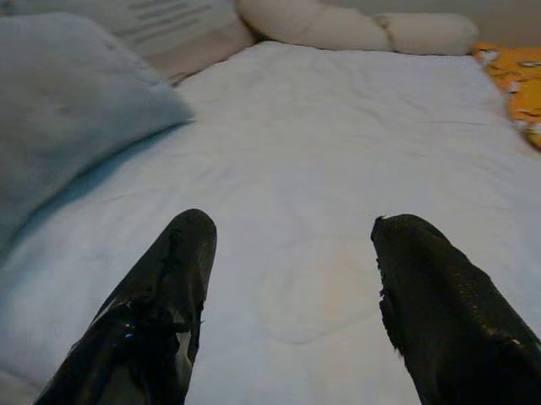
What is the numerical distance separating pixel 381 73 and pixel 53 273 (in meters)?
0.799

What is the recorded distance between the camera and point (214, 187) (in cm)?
42.0

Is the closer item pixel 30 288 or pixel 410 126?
pixel 30 288

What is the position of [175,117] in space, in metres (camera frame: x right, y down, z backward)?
(-0.149, -0.130, -0.534)

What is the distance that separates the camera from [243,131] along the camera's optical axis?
21.77 inches

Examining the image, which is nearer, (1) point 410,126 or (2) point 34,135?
(2) point 34,135

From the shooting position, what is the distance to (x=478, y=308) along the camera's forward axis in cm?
6.1

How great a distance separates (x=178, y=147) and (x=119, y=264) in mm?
226

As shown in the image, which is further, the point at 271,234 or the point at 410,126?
the point at 410,126

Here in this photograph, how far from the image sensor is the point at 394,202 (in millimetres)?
414

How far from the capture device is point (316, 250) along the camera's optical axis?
1.123 feet

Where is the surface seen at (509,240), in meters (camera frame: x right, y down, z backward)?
(0.254, 0.043, -0.361)

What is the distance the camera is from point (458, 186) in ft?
1.460

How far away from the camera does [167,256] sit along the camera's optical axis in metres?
0.074

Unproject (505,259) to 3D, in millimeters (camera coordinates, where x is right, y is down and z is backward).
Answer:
(234, 59, -338)

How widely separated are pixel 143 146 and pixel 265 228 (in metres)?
0.243

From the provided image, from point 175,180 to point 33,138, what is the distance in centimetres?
15.2

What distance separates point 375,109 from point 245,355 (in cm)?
54.2

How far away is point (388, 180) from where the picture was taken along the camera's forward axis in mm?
454

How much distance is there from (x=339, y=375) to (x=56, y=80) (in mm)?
407

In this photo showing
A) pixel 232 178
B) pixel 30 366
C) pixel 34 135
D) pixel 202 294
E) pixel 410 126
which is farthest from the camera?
pixel 410 126

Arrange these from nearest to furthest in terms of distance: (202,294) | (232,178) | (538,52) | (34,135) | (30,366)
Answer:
(202,294) < (30,366) < (34,135) < (232,178) < (538,52)

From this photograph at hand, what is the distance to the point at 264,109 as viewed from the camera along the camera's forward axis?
633mm
